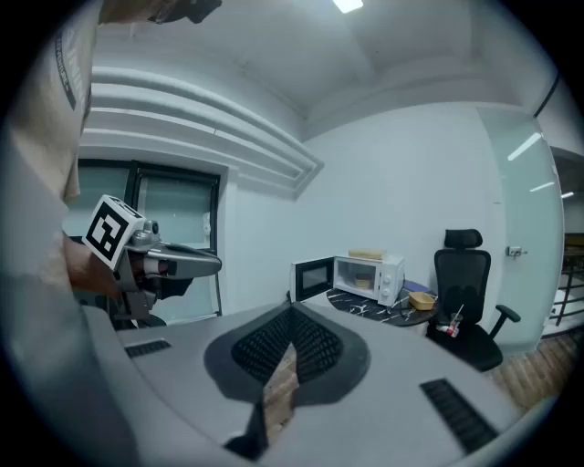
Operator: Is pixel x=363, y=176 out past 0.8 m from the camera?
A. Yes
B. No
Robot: A
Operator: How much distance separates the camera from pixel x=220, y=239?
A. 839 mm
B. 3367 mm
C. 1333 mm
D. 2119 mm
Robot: C
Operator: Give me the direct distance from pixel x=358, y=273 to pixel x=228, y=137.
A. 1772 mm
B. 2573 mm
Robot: A
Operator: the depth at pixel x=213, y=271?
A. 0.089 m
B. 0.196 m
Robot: B
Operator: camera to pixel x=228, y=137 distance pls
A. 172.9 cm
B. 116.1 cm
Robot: B
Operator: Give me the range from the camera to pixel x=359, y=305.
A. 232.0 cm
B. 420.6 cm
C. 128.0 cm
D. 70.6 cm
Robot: D
